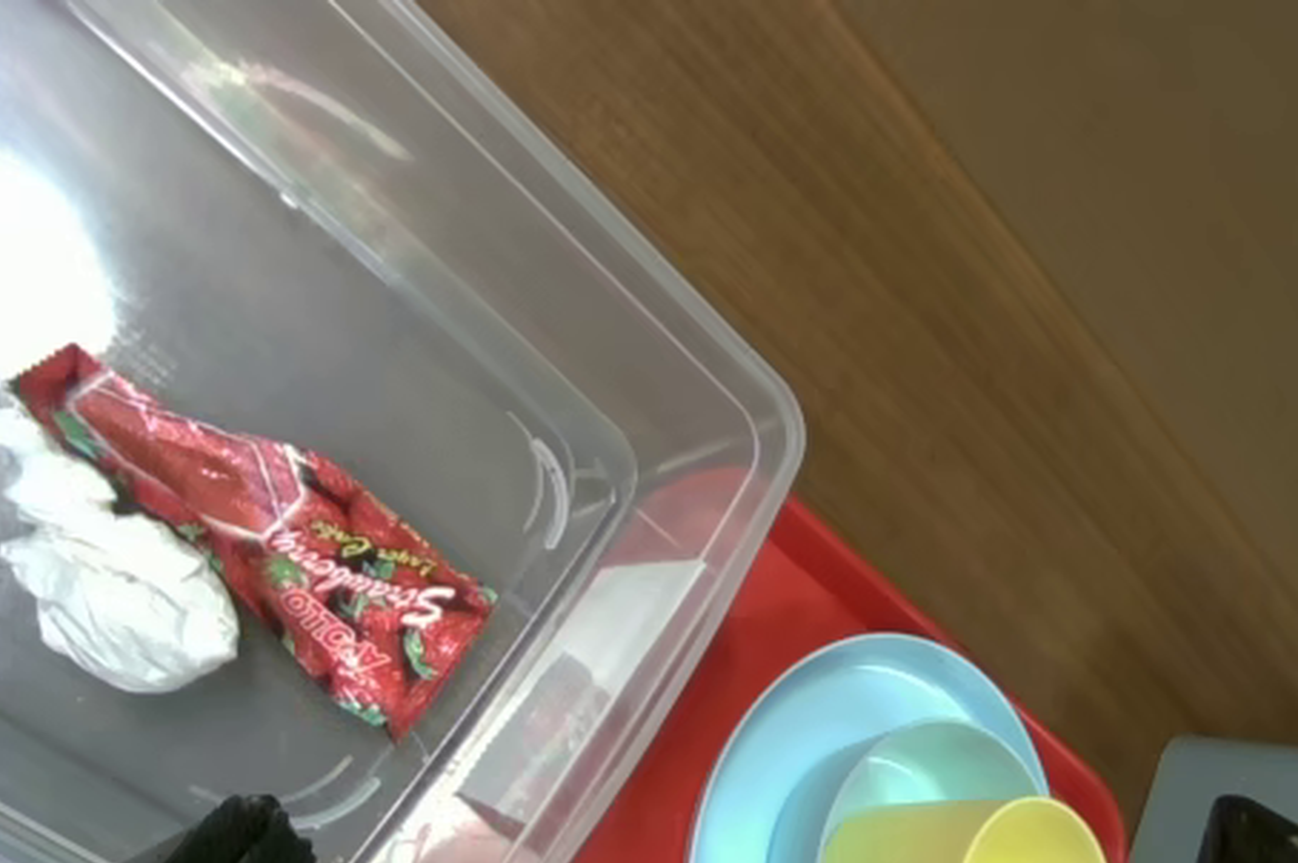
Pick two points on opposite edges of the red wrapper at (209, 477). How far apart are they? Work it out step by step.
Actual size ≈ 13.5 cm
Endpoints: (58, 351), (447, 675)
Apparent size = √((447 − 58)² + (675 − 351)²) = 506 px
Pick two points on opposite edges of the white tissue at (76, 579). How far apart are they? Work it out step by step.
Actual size ≈ 3.3 cm
Endpoints: (40, 625), (127, 515)
Apparent size = √((127 − 40)² + (625 − 515)²) = 140 px
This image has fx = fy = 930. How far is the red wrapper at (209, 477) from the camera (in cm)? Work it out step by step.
Depth = focal length × actual size ÷ apparent size = 930 × 13.5 ÷ 506 = 24.8 cm
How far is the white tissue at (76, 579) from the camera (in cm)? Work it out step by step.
Depth = focal length × actual size ÷ apparent size = 930 × 3.3 ÷ 140 = 21.9 cm
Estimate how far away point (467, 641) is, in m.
0.290
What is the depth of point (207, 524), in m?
0.252
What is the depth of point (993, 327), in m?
0.480
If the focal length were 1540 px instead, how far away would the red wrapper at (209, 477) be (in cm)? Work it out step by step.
Depth = focal length × actual size ÷ apparent size = 1540 × 13.5 ÷ 506 = 41.1 cm
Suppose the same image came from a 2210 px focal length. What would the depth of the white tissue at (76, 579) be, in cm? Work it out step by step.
Depth = focal length × actual size ÷ apparent size = 2210 × 3.3 ÷ 140 = 52.1 cm
